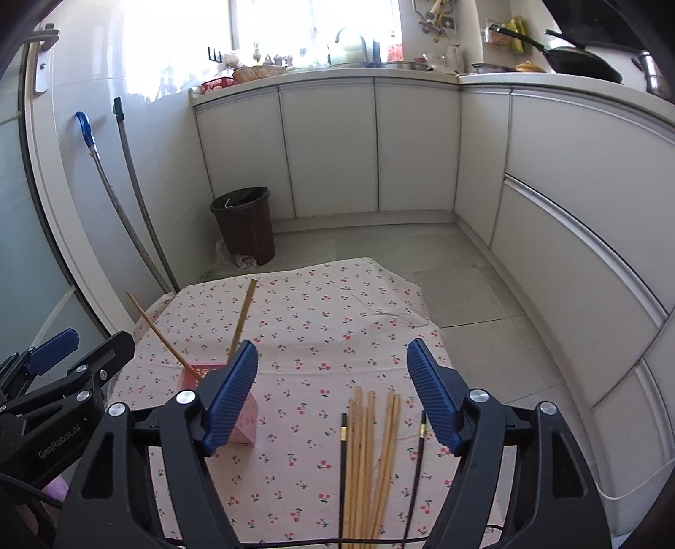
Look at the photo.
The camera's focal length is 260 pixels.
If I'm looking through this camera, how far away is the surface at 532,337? 0.652 metres
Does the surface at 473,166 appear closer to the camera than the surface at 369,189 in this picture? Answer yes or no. Yes
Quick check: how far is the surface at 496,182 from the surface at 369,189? 0.582 metres
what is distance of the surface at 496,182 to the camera 0.778 metres
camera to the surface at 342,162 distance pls 1.073 metres
